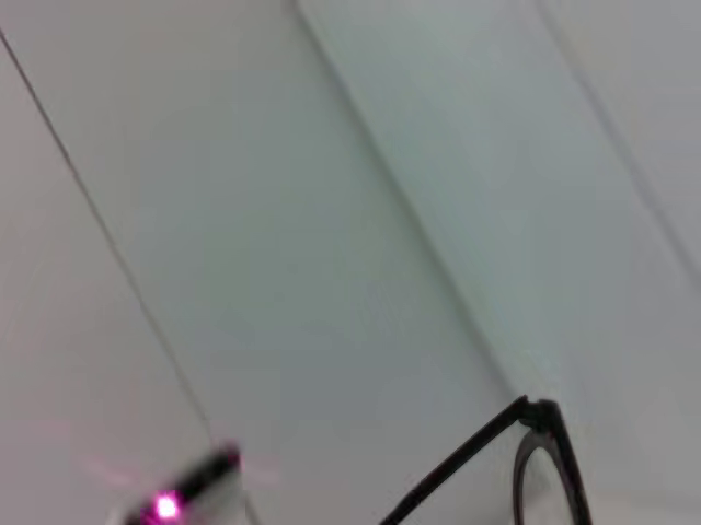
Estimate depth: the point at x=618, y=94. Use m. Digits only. 0.537
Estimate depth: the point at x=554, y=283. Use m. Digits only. 0.697
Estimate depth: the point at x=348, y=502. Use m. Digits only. 0.774
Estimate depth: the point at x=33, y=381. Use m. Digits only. 0.709
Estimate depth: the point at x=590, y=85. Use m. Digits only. 0.556
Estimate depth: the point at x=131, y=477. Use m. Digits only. 0.720
